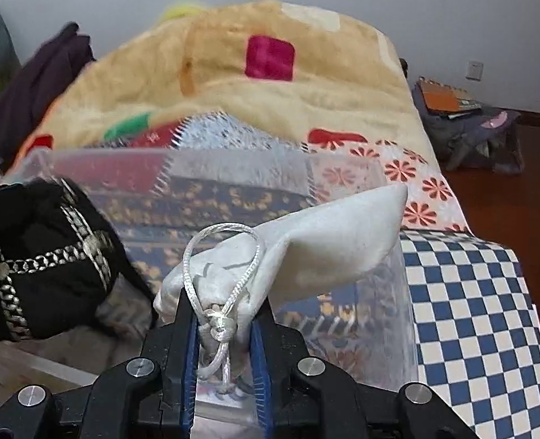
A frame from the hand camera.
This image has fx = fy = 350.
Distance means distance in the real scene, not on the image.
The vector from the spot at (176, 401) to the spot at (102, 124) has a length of 58 centimeters.
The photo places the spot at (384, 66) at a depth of 59 centimeters.
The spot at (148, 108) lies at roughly 56 centimeters from the camera.
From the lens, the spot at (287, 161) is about 23 centimeters away.
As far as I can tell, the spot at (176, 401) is 7 centimeters from the camera.
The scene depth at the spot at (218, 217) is 26 centimeters.
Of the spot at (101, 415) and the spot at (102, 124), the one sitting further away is the spot at (102, 124).
